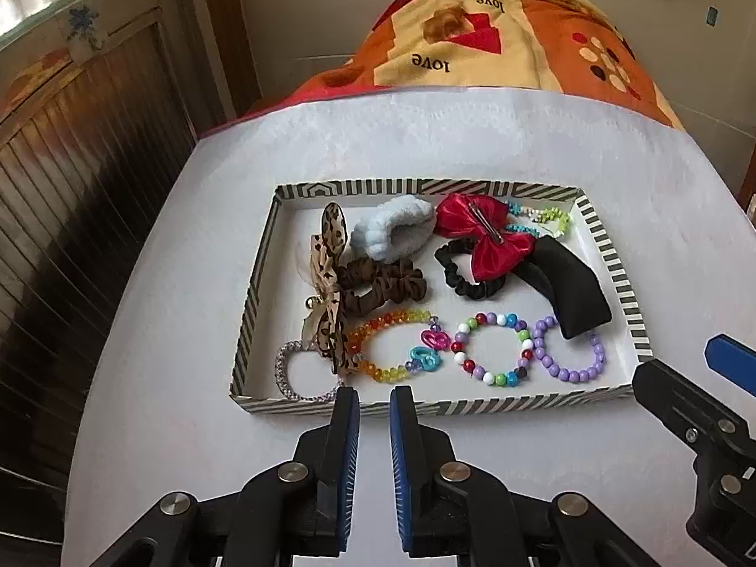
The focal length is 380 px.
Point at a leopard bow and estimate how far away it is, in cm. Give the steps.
Location: (325, 321)
Endpoints: (323, 212), (325, 357)
Apparent size = √((325 - 323)² + (357 - 212)²) = 145 px
Real size ≈ 11.9 cm
Distance from the camera = focal length × real size / apparent size = 380 × 11.9 / 145 = 31.2 cm
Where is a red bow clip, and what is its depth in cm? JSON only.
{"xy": [463, 215], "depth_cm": 35.7}
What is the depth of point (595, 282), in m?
0.276
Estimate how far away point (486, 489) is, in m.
0.074
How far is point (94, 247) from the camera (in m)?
0.399
